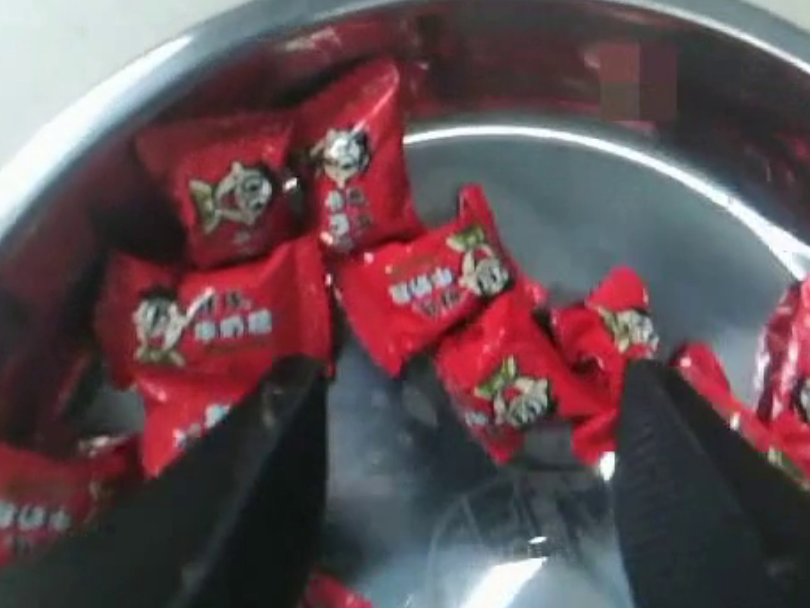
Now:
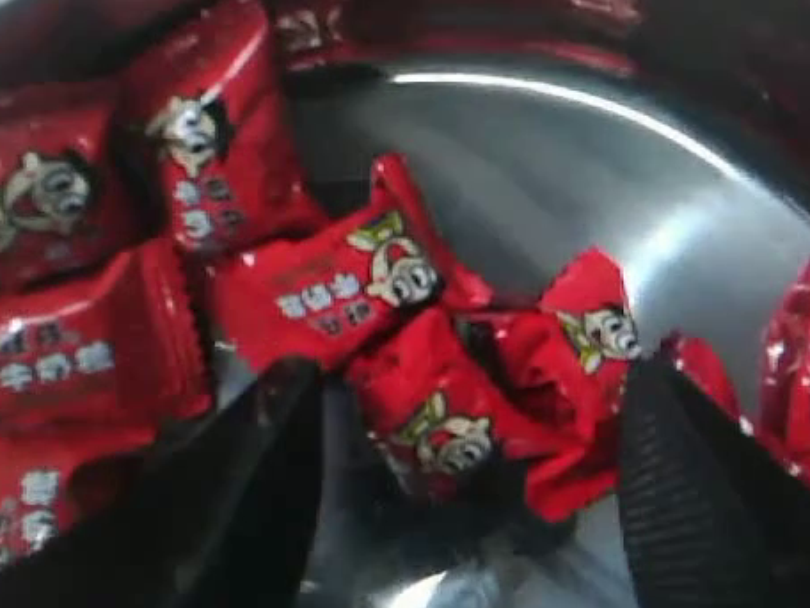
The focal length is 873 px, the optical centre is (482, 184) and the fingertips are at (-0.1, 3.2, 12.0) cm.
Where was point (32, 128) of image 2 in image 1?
[240, 144]
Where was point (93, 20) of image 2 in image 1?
[277, 72]
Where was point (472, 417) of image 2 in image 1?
[536, 378]
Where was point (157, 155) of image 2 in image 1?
[315, 172]
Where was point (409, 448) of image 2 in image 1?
[487, 401]
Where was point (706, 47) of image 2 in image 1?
[711, 113]
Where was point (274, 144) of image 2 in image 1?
[397, 168]
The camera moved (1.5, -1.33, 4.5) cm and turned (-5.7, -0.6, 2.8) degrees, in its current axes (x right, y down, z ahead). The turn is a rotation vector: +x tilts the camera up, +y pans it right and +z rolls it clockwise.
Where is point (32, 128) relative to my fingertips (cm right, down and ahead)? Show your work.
Match in image 1: (240, 144)
Lens distortion: small
Without the rotation = (240, 144) rotated by (5.7, 0.6, -2.8) degrees = (244, 68)
Parallax in x = 244 - 32 = 212 px
Pixels from centre = 244 - 482 = -238 px
Depth = (focal length · move right - pixels from centre · move ahead) / parallax = (873 · 1.5 - (-238) · 4.5) / 212 = (1309.5 - (-1071)) / 212 = 2380.5 / 212 = 11.2 cm
Right of the camera = (x - centre x) · depth / focal length = (32 - 482) · 11.2 / 873 = -5.8 cm
Down from the camera = (y - centre y) · depth / focal length = (128 - 184) · 11.2 / 873 = -0.7 cm
Offset = (right, down, depth) - fingertips = (-5.8, -0.7, 11.2) - (-0.1, 3.2, 12.0) = (-5.7, -3.9, -0.8) cm
Between the fingers? no
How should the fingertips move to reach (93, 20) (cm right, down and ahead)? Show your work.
Match in image 1: (277, 72)
Lens distortion: small
Without the rotation = (277, 72) rotated by (5.7, 0.6, -2.8) degrees = (276, -7)
Parallax in x = 276 - 93 = 183 px
Pixels from centre = 276 - 482 = -206 px
Depth = (focal length · move right - pixels from centre · move ahead) / parallax = (873 · 1.5 - (-206) · 4.5) / 183 = (1309.5 - (-927)) / 183 = 2236.5 / 183 = 12.2 cm
Right of the camera = (x - centre x) · depth / focal length = (93 - 482) · 12.2 / 873 = -5.4 cm
Down from the camera = (y - centre y) · depth / focal length = (20 - 184) · 12.2 / 873 = -2.3 cm
Offset = (right, down, depth) - fingertips = (-5.4, -2.3, 12.2) - (-0.1, 3.2, 12.0) = (-5.3, -5.5, 0.2) cm
Between the fingers? no
